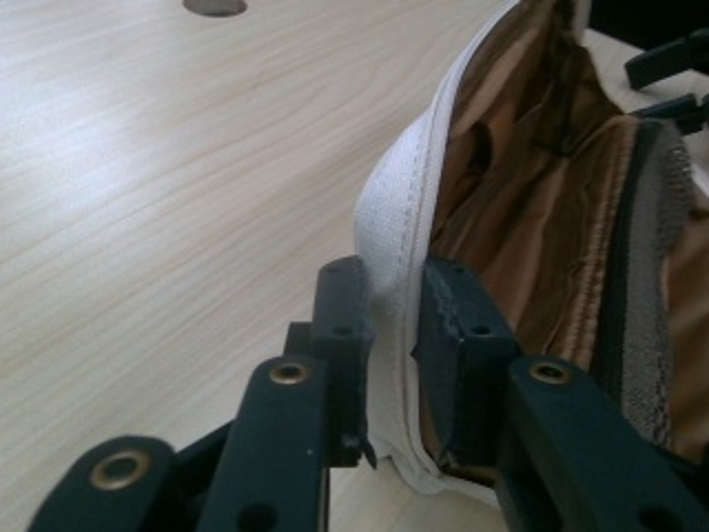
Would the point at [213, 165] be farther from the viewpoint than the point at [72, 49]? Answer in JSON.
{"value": false}
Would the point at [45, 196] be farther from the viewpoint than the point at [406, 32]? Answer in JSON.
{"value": false}
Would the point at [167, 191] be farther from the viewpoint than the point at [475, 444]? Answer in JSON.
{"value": true}
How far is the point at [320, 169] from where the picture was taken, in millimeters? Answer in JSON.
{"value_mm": 259}
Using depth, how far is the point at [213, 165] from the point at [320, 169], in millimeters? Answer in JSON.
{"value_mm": 56}
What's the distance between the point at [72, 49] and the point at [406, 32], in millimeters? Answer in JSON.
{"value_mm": 243}
